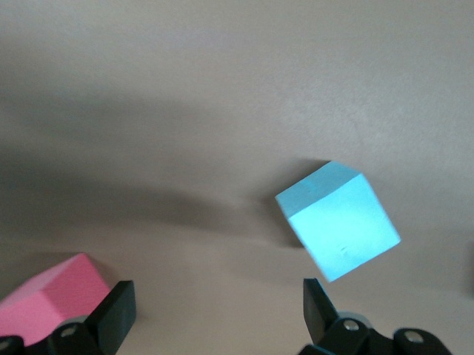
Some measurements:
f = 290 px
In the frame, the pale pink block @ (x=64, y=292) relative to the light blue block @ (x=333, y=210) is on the left.
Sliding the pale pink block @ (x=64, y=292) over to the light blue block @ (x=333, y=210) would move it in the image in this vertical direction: up.
